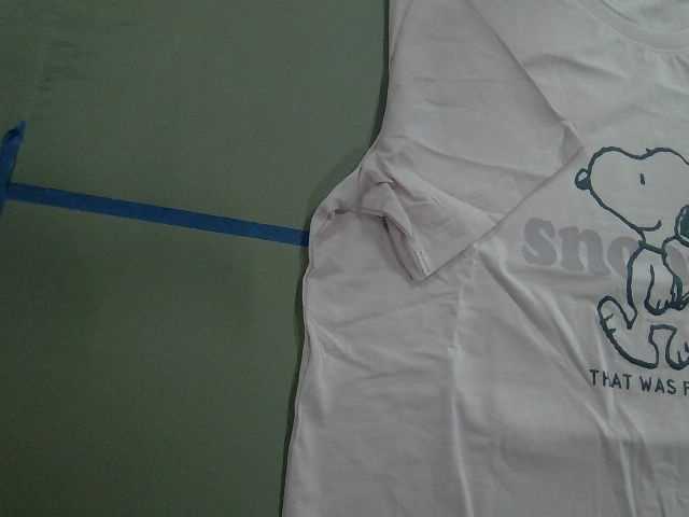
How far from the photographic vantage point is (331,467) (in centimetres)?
29.0

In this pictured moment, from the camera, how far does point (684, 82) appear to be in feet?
1.357

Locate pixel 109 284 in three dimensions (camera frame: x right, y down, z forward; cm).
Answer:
(-13.4, 1.3, 28.4)

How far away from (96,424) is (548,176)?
332 millimetres

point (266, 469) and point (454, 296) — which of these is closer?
point (266, 469)

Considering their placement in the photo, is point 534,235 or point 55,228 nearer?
point 55,228

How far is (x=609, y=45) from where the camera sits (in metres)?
0.403

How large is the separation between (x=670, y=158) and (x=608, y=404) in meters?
0.203

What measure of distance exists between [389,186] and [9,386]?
0.804ft

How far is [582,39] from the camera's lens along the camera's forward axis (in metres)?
0.397

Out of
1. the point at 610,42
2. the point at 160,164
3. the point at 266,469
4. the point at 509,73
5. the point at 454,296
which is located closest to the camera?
the point at 266,469

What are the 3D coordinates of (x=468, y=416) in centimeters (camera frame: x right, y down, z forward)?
(7.7, 9.7, 31.3)

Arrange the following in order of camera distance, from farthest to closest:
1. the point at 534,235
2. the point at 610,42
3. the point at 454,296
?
the point at 610,42
the point at 534,235
the point at 454,296

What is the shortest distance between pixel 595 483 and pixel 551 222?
17.5 centimetres

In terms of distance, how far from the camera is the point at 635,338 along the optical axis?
13.91 inches

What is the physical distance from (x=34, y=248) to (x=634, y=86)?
1.454 ft

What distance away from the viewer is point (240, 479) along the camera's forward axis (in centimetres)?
27.9

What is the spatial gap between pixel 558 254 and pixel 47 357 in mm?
325

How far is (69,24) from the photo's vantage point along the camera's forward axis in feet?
1.011

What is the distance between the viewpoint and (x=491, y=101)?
366 mm

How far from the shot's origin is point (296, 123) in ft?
1.078

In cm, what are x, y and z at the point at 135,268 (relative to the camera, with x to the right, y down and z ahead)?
(-12.1, 0.4, 28.9)

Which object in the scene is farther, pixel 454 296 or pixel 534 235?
pixel 534 235
